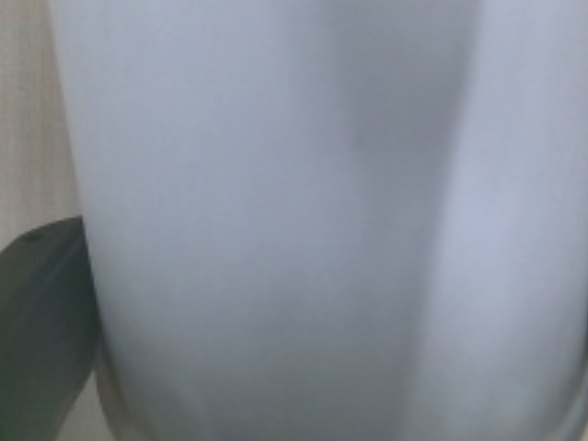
The surface at (523, 428) and the surface at (28, 401) are 5 cm apart.
The distance from the camera to the surface at (45, 39) comes out to 16 cm.
distance from the surface at (45, 39) to the surface at (409, 147) is roughly 14 cm
For the surface at (73, 296) versus the surface at (200, 122), closer to the camera is the surface at (200, 122).
The estimated depth of the surface at (230, 169) from the camera is 5 cm.
The camera is separated from the surface at (28, 401) by 6 cm.
The estimated depth of the surface at (409, 147) from the camera is 5 cm.
